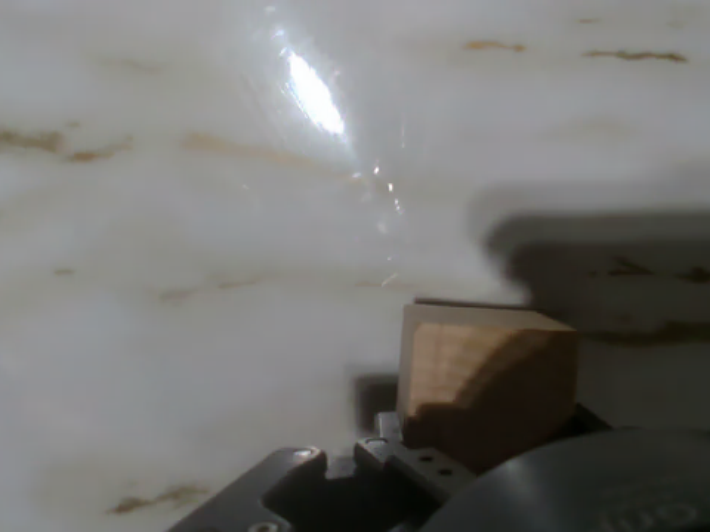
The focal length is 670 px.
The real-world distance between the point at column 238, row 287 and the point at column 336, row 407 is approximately 2.5 inches.
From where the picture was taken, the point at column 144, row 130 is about 10.4 inches away.
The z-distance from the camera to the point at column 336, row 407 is 10.9 inches.
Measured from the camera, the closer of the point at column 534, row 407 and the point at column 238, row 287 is the point at column 534, row 407.
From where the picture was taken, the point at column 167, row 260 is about 10.7 inches away.
